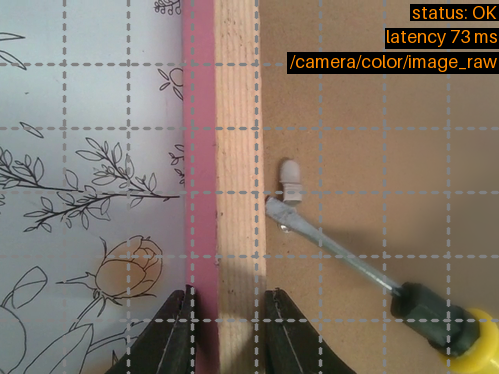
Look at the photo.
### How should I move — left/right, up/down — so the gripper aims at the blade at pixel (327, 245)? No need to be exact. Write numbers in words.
Right: three centimetres, up: zero centimetres.

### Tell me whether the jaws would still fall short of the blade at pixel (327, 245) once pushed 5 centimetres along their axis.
No.

